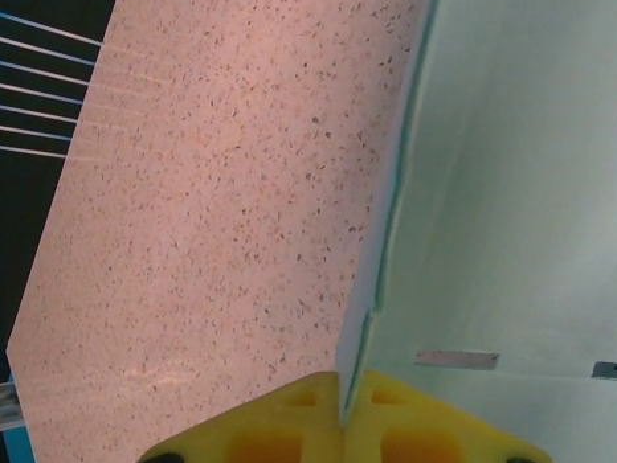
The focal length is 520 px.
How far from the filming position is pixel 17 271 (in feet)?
1.737

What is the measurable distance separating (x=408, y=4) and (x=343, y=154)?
0.069 meters

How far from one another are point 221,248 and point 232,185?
36 mm

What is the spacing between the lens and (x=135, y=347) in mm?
366

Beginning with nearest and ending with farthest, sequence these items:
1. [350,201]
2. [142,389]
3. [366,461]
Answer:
[366,461], [350,201], [142,389]

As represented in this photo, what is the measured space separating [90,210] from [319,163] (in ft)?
0.870

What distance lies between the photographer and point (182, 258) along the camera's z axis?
326 mm

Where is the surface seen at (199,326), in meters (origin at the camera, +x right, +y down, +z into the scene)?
(-0.064, 0.055, 0.310)

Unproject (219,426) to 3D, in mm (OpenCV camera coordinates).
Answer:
(-12, 27, 72)

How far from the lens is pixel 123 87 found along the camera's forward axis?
397 millimetres

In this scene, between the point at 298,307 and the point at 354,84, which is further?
the point at 298,307

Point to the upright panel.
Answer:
[576,131]

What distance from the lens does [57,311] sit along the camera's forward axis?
475 mm

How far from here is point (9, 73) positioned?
1.352ft

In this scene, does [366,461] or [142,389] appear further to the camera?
[142,389]

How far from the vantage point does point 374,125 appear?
0.219 m

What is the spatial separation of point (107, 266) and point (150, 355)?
0.294 feet

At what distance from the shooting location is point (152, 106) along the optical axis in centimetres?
36.3
